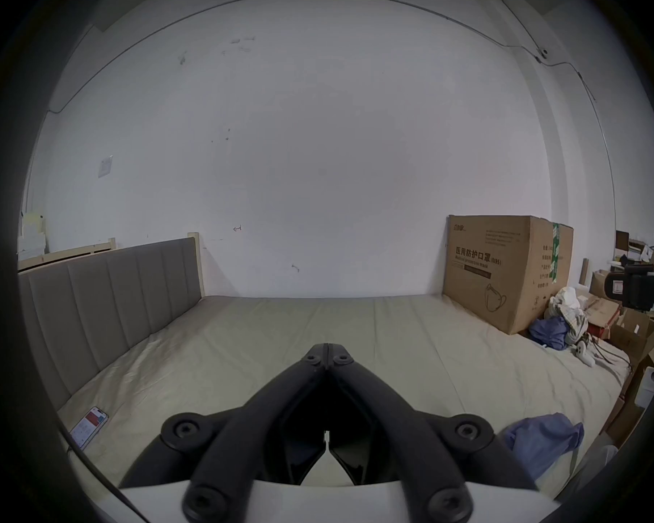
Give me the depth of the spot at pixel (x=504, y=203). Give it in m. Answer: About 1.111 meters.
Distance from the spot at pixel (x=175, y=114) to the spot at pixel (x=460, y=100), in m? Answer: 2.018 meters
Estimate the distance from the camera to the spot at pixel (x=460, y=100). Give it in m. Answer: 0.953 meters.
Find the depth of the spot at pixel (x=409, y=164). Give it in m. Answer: Depth: 1.053 meters.
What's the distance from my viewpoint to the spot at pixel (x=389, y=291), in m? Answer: The camera is 1.191 meters from the spot at pixel (x=389, y=291).
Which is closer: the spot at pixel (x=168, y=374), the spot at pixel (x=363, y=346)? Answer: It's the spot at pixel (x=168, y=374).
